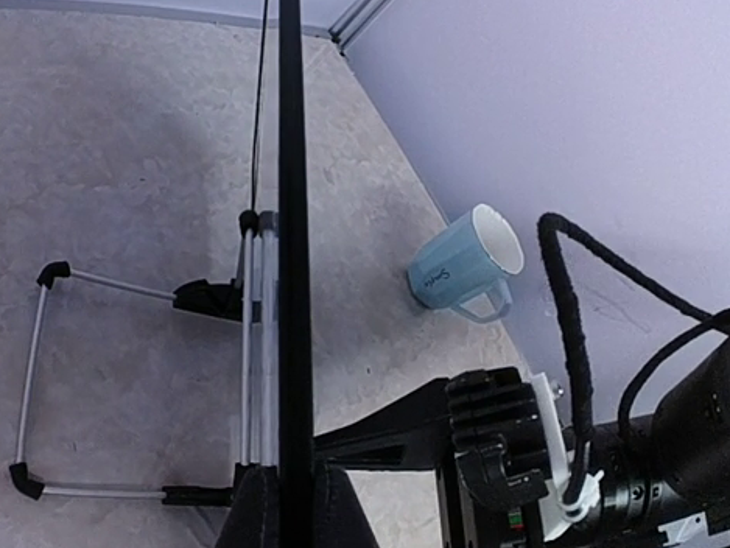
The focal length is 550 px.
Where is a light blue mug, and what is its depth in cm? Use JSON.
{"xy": [466, 263], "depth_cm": 53.3}
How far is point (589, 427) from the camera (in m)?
0.126
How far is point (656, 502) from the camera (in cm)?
17.4
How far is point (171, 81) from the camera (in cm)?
54.9
